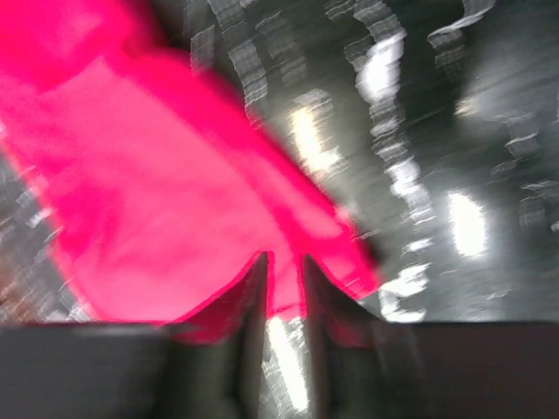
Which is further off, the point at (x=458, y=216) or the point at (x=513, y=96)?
The point at (x=458, y=216).
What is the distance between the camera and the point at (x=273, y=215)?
21.9 cm.
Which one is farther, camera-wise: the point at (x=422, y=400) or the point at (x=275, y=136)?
The point at (x=275, y=136).
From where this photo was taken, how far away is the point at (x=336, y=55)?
18.0 cm.
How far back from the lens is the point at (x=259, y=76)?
20.1 cm.
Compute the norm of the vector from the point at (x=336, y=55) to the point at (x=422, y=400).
17.8 cm.
